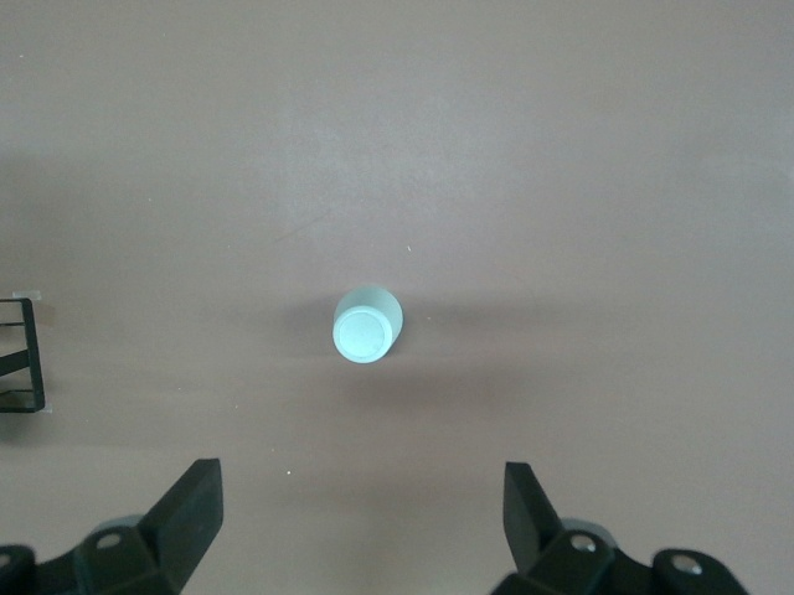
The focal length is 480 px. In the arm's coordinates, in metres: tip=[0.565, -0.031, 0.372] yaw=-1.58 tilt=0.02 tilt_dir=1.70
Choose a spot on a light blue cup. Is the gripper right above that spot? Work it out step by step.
Light blue cup: at (367, 316)
Where the gripper would land: (390, 325)
Offset right in the image ≈ -0.021 m
Offset up in the image ≈ 0.010 m
Image right, in the arm's axes = (cos(yaw), sin(yaw)) = (cos(-1.58), sin(-1.58)) = (-0.009, -1.000)
Image up, in the arm's axes = (-sin(yaw), cos(yaw)) = (1.000, -0.009)
Move = offset right × image right + offset up × image up = -0.021 × (-0.009, -1.000) + 0.010 × (1.000, -0.009) = (0.010, 0.021) m
Goal = tip + move = (0.565, -0.031) + (0.010, 0.021) = (0.575, -0.010) m
Length of the move = √(0.010² + 0.021²) = 0.023 m
Lined up (within 0.02 m)? 0.023 ≥ 0.02, so no
